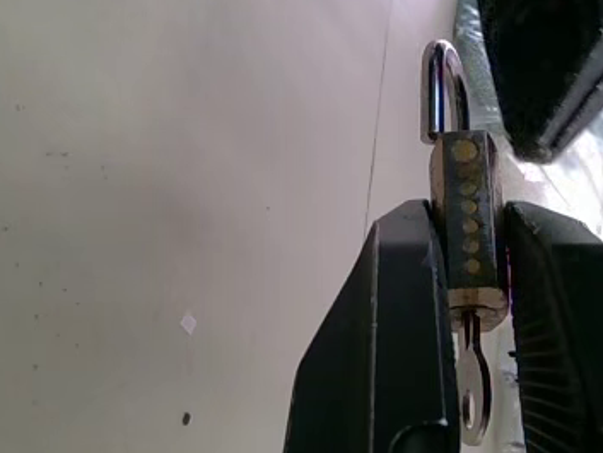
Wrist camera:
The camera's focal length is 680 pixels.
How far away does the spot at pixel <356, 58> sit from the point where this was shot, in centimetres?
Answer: 33.4 centimetres
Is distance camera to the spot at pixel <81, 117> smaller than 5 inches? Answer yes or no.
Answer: no
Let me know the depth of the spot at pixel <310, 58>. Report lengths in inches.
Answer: 11.5 inches
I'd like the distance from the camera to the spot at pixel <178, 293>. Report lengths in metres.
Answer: 0.200 metres
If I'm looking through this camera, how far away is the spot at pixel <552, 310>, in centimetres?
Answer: 6.8 centimetres
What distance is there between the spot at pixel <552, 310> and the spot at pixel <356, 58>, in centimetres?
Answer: 28.2 centimetres
